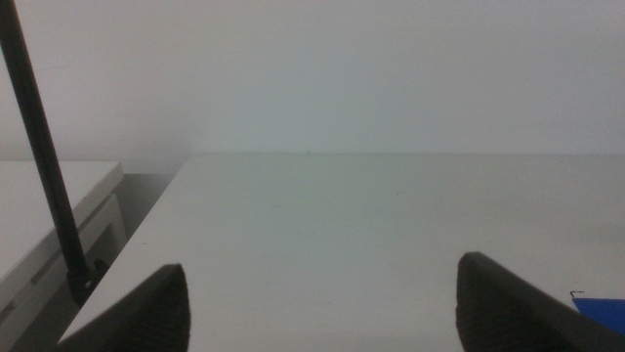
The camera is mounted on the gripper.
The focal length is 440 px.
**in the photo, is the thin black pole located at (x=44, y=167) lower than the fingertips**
no

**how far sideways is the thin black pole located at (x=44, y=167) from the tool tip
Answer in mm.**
left by 253

